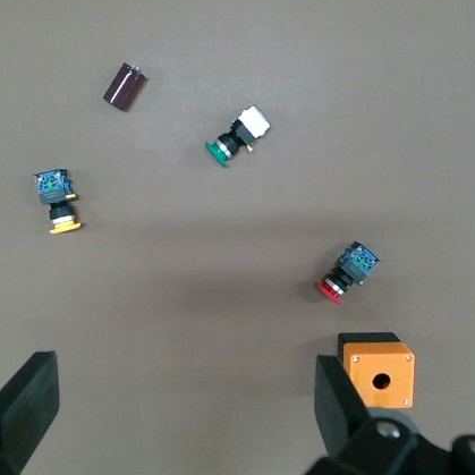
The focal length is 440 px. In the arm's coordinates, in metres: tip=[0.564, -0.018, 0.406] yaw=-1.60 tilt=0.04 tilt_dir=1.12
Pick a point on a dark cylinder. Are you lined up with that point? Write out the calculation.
Dark cylinder: at (129, 78)
Spot straight below the gripper: (218, 219)
Gap right in the picture ≈ -0.102 m
Gap up in the picture ≈ 0.174 m
Picture right, in the arm's axes = (cos(yaw), sin(yaw)) = (cos(-1.60), sin(-1.60)) = (-0.029, -1.000)
Picture up, in the arm's axes = (-sin(yaw), cos(yaw)) = (1.000, -0.029)
Move = gap right * picture right + gap up * picture up = -0.102 * (-0.029, -1.000) + 0.174 * (1.000, -0.029) = (0.177, 0.097) m
Target = tip + move = (0.564, -0.018) + (0.177, 0.097) = (0.741, 0.079) m
Distance to move = sqrt(0.177^2 + 0.097^2) = 0.202 m
Lined up (within 0.02 m)? 0.202 >= 0.02, so no
